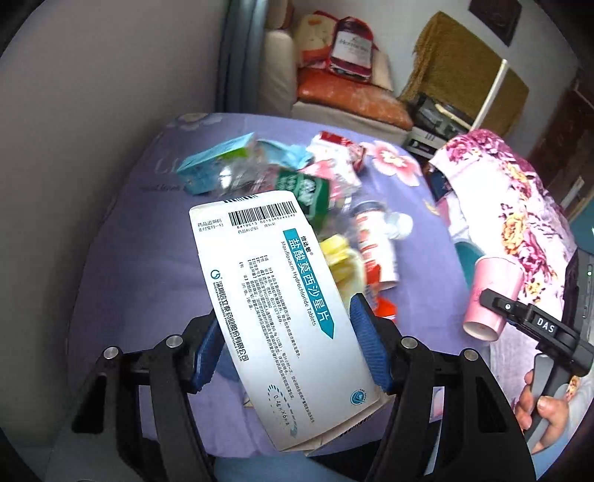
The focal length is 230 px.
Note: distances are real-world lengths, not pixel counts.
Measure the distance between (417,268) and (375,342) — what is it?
0.988 feet

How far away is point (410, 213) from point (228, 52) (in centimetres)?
99.3

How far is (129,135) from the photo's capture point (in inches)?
12.92

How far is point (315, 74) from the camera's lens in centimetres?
102.2

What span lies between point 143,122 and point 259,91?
0.708 metres

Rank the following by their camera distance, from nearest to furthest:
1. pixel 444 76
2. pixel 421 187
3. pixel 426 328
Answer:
pixel 426 328, pixel 421 187, pixel 444 76

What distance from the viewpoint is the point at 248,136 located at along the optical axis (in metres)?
0.270

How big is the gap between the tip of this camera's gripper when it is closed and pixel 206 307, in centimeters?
15.1

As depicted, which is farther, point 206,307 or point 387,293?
point 387,293

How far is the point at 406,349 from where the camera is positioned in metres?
0.066

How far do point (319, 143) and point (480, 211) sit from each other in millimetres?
578

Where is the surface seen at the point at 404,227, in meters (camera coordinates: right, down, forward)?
(0.145, -0.018, 0.266)

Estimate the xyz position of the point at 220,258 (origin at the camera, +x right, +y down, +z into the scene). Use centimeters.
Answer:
(-3.0, 0.7, 9.5)

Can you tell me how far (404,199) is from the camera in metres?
0.407

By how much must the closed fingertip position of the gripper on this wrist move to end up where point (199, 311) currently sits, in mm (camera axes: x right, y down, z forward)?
(-102, 45, 105)

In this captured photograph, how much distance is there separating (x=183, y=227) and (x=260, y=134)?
26.8 centimetres

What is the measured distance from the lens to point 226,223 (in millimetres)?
104

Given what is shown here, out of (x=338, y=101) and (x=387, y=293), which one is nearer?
(x=387, y=293)

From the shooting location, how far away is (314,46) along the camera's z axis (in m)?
0.949

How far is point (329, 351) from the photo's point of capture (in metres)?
0.085

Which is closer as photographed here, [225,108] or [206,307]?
[206,307]

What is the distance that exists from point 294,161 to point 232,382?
1.033ft

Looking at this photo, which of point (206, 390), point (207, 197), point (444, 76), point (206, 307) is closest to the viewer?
point (206, 390)

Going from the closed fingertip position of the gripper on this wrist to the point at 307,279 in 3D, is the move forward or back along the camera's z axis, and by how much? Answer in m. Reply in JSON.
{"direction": "back", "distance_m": 0.033}

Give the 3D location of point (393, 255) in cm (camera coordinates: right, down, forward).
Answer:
(13.6, 1.8, 27.9)

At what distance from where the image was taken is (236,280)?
91 millimetres

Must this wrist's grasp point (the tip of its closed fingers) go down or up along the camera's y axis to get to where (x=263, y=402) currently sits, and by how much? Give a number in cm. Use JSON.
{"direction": "down", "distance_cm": 2.7}
